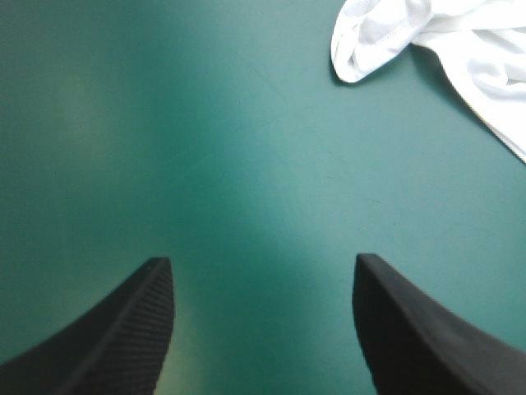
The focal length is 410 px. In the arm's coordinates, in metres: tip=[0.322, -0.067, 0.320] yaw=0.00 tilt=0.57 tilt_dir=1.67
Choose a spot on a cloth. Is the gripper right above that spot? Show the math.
Cloth: at (475, 36)
Spot straight below the gripper: (281, 268)
Offset right in the picture ≈ 0.179 m
Offset up in the picture ≈ 0.198 m
Picture right, in the arm's axes = (cos(yaw), sin(yaw)) = (cos(0.00), sin(0.00)) = (1.000, 0.000)
Picture up, in the arm's axes = (-sin(yaw), cos(yaw)) = (0.000, 1.000)
Move = offset right × picture right + offset up × picture up = 0.179 × (1.000, 0.000) + 0.198 × (0.000, 1.000) = (0.179, 0.198) m
Goal = tip + move = (0.322, -0.067) + (0.179, 0.198) = (0.501, 0.131) m
Length of the move = √(0.179² + 0.198²) = 0.267 m
Lined up (within 0.02 m)? 0.267 ≥ 0.02, so no
